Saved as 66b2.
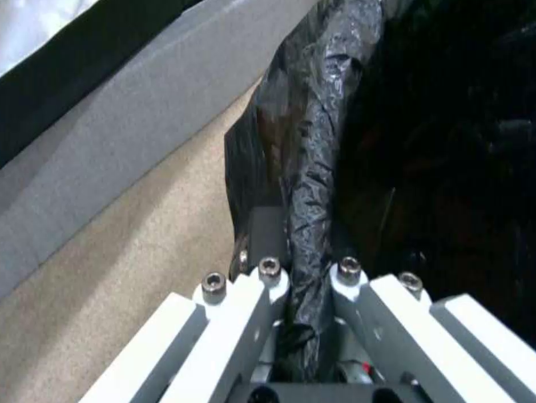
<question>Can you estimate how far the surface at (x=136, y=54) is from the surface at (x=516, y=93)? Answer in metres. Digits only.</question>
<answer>0.473</answer>
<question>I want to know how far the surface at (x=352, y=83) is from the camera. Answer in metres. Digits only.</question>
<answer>0.122</answer>
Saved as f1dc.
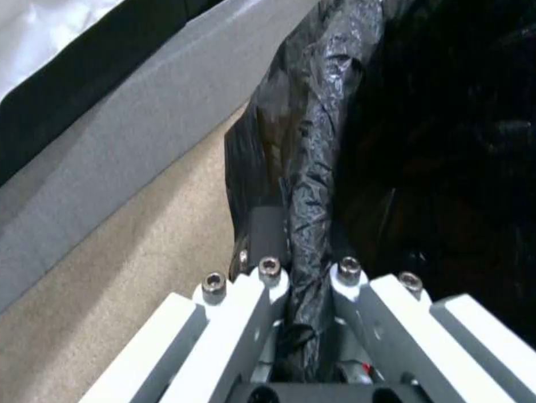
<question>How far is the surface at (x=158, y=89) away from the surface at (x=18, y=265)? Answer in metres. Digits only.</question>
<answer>0.305</answer>
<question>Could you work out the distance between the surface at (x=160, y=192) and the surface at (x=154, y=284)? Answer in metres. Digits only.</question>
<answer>0.150</answer>
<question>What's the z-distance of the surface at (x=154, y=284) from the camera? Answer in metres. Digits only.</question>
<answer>0.477</answer>
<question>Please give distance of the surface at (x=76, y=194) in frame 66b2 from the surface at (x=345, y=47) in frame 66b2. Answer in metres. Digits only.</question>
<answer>0.495</answer>
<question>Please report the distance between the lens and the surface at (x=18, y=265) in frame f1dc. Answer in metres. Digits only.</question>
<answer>0.430</answer>
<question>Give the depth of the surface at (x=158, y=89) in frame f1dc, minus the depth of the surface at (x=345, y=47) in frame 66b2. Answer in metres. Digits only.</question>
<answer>0.366</answer>
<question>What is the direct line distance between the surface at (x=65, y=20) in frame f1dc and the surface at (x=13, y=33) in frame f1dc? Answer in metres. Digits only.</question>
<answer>0.049</answer>
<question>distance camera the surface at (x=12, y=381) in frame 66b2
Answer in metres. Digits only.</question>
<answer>0.395</answer>
